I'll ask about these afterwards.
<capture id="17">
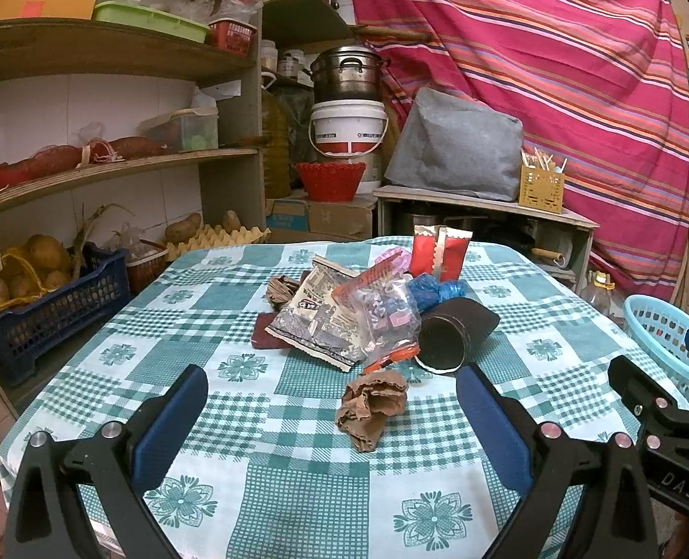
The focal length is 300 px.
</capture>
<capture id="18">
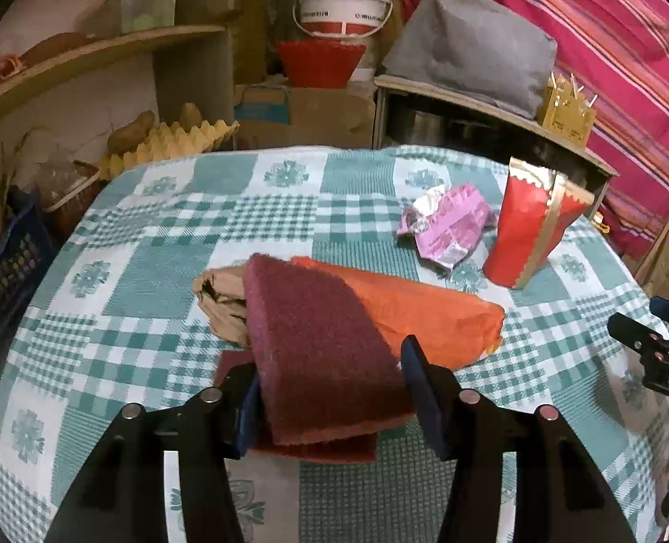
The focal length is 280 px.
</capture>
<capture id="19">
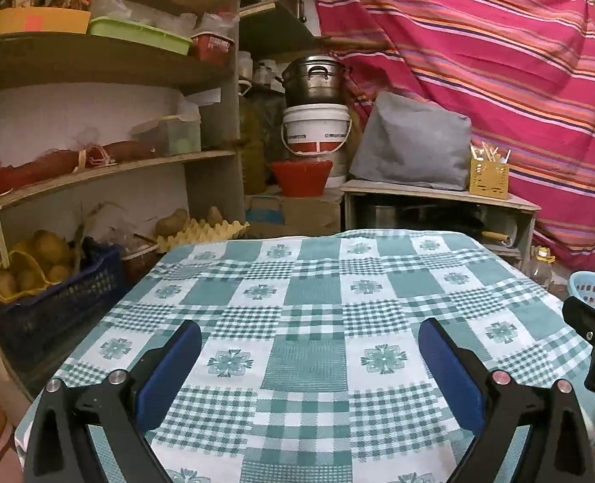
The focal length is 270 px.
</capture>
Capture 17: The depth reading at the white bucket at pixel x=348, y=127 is forty inches.
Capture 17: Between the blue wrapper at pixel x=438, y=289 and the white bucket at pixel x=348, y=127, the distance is thirty-five inches.
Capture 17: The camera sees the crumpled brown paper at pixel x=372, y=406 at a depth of eight inches.
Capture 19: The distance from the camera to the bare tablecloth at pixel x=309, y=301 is fourteen inches.
